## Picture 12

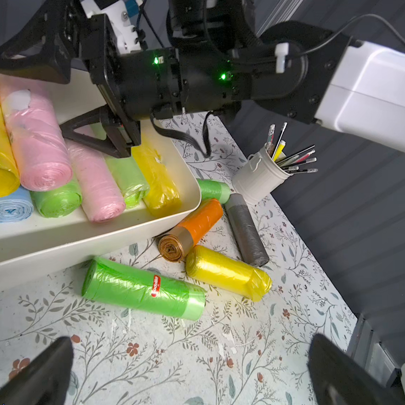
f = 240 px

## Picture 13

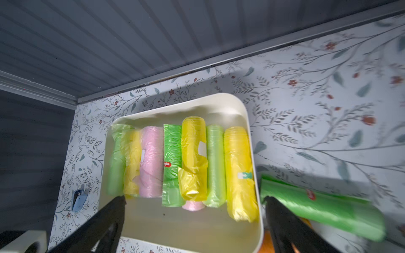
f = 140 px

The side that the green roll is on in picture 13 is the right.
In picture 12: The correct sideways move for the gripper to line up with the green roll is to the left.
